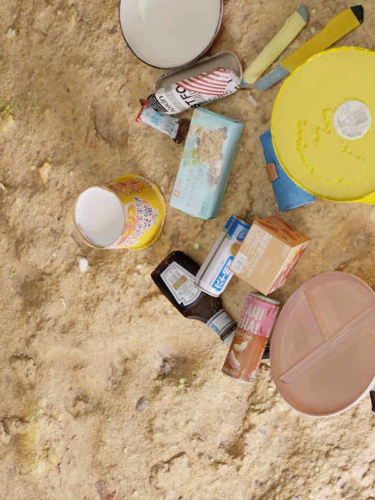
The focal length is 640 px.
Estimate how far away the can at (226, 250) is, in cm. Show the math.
Edges: (244, 220), (205, 292)
Real size: about 13.6 cm
Size in pixels = sqrt((244 - 205)^2 + (292 - 220)^2) = 82 px
Depth = focal length * real size / size in pixels = 640 * 13.6 / 82 = 106.1 cm
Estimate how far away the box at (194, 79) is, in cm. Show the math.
Edges: (147, 103), (241, 67)
Real size: about 16.6 cm
Size in pixels = sqrt((241 - 147)^2 + (103 - 67)^2) = 101 px
Depth = focal length * real size / size in pixels = 640 * 16.6 / 101 = 105.2 cm
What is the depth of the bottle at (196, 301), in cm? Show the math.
Edges: (162, 260), (232, 338)
Real size: about 18.3 cm
Size in pixels = sqrt((232 - 162)^2 + (338 - 260)^2) = 105 px
Depth = focal length * real size / size in pixels = 640 * 18.3 / 105 = 111.5 cm
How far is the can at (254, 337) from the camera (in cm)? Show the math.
Edges: (265, 296), (236, 380)
Real size: about 14.9 cm
Size in pixels = sqrt((265 - 236)^2 + (380 - 296)^2) = 89 px
Depth = focal length * real size / size in pixels = 640 * 14.9 / 89 = 107.1 cm
